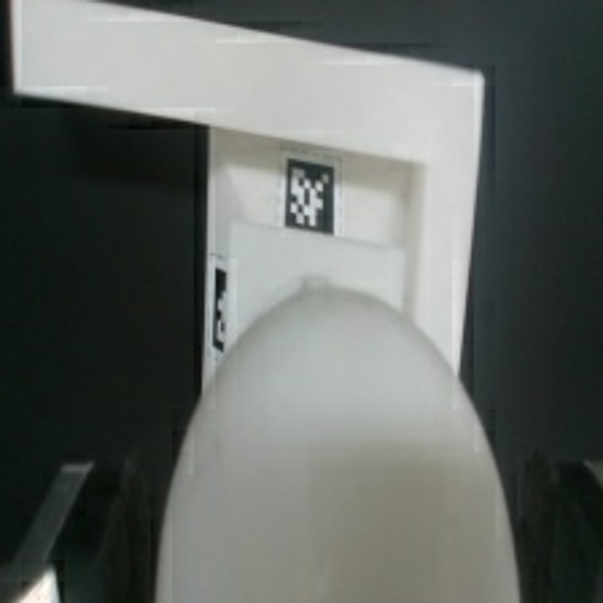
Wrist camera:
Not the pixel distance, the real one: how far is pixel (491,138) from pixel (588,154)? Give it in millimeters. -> About 48 mm
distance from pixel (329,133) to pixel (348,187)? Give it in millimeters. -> About 26 mm
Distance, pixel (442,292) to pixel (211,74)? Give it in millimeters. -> About 102 mm
